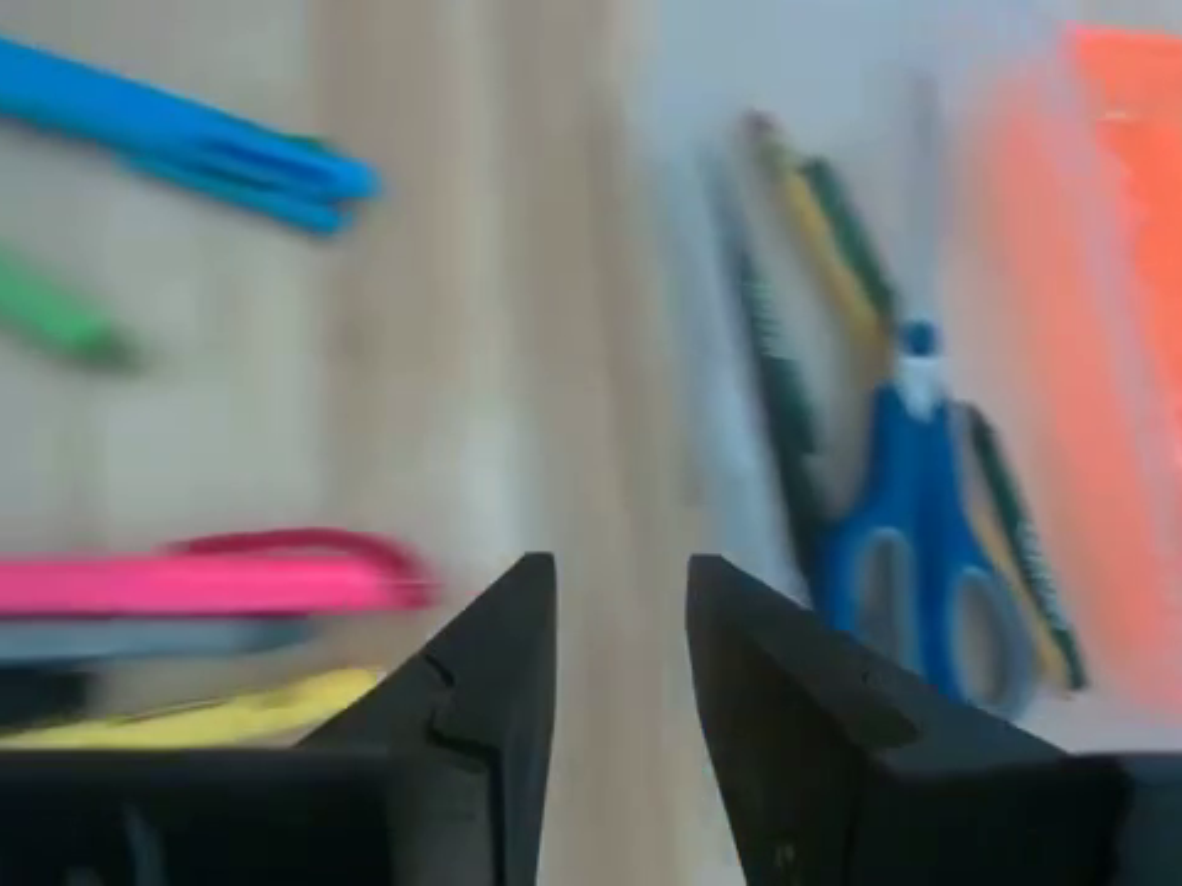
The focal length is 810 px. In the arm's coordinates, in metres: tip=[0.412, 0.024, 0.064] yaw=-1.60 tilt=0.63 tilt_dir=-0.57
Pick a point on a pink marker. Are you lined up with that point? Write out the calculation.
Pink marker: pixel (80, 586)
Where the gripper would land if lowered vertically: (473, 588)
Error right in the picture ≈ -0.077 m
Error up in the picture ≈ 0.000 m
Picture right, in the arm's axes = (cos(yaw), sin(yaw)) = (cos(-1.60), sin(-1.60)) = (-0.029, -1.000)
Picture up, in the arm's axes = (-sin(yaw), cos(yaw)) = (1.000, -0.029)
Move = error right * picture right + error up * picture up = -0.077 * (-0.029, -1.000) + 0.000 * (1.000, -0.029) = (0.002, 0.077) m
Target = tip + move = (0.412, 0.024) + (0.002, 0.077) = (0.414, 0.101) m
Length of the move = sqrt(0.002^2 + 0.077^2) = 0.077 m
Lined up (within 0.02 m)? 0.077 >= 0.02, so no
